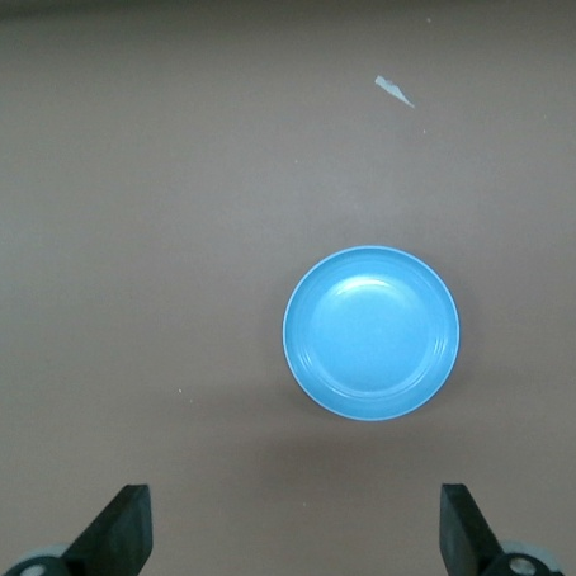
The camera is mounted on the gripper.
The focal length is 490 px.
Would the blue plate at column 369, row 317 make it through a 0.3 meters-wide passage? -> yes
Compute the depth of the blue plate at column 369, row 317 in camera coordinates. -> 0.570 meters
